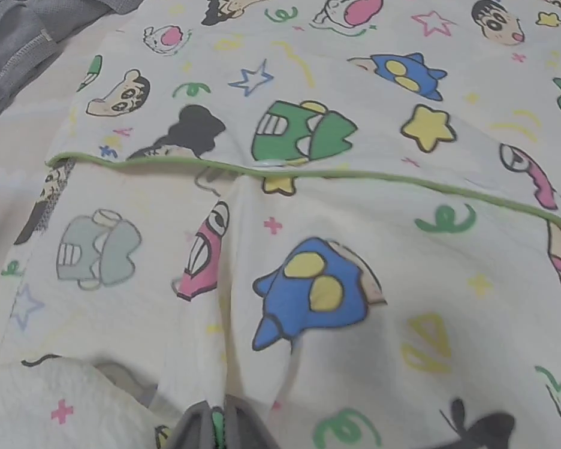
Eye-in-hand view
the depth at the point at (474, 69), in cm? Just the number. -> 15.9
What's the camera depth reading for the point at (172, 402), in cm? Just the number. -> 8.8
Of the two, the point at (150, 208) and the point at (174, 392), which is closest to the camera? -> point at (174, 392)
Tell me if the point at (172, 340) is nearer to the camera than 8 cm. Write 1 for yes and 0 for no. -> 0
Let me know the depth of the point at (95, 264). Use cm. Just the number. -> 12.7
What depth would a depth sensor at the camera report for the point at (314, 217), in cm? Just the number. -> 11.8
